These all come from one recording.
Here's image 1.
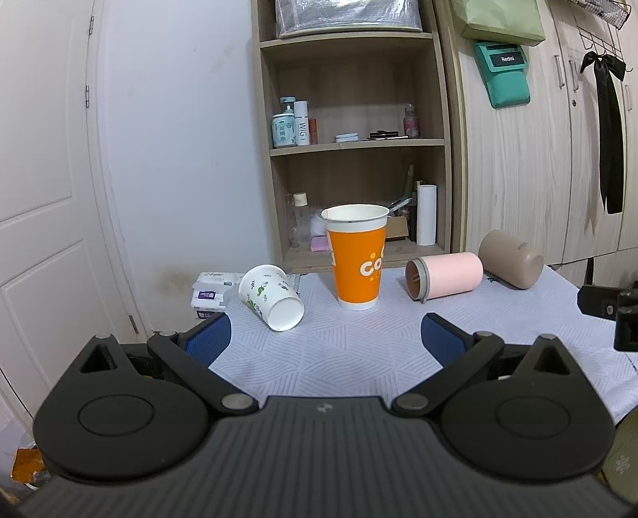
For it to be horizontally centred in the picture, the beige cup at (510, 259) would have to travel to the left.
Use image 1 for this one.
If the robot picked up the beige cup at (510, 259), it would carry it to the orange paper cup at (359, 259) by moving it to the left in the frame.
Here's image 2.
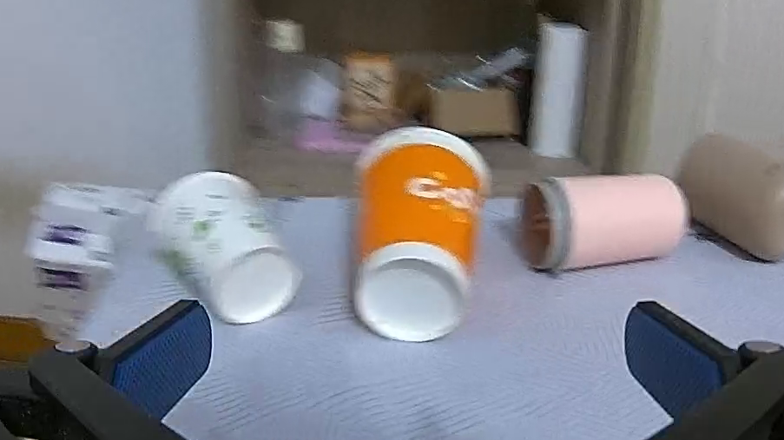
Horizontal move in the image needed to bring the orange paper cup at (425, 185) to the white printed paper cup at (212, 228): left.
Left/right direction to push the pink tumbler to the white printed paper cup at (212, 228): left.
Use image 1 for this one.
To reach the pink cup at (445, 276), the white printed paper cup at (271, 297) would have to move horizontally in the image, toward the right.
